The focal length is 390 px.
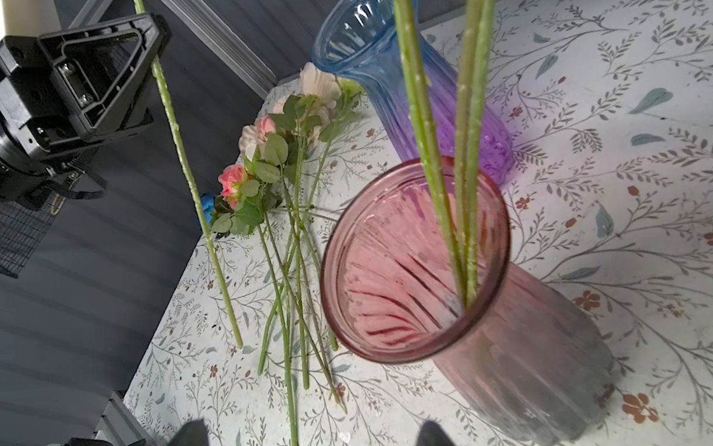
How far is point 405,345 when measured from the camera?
166 millimetres

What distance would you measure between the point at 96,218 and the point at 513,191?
71.2 cm

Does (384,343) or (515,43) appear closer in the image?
(384,343)

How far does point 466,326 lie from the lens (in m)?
0.153

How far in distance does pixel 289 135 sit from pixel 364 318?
1.771ft

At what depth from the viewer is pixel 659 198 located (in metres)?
0.343

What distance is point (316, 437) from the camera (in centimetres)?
42.2

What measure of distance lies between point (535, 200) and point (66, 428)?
2.768 ft

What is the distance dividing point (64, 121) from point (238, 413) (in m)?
0.399

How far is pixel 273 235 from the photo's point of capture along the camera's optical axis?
23.44 inches

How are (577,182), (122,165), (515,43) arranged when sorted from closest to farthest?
(577,182) < (515,43) < (122,165)

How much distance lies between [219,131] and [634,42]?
762mm

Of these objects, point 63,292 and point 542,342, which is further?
point 63,292

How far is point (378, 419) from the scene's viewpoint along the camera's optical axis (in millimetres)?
391

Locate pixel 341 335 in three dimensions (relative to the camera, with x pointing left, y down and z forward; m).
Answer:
(0.008, 0.050, 0.188)

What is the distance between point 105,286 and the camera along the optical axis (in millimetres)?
713

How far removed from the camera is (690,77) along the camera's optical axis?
37.2 centimetres

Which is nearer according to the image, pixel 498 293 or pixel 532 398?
pixel 498 293

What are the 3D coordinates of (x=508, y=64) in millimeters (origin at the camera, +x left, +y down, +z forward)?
(-183, -181, 503)

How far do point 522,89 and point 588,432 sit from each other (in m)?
0.333

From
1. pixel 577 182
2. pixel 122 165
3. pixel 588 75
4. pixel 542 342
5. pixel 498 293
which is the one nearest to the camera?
pixel 498 293

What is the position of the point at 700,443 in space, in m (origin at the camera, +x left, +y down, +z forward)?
(-0.207, 0.126, 0.267)

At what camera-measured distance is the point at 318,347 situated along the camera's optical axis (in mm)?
476
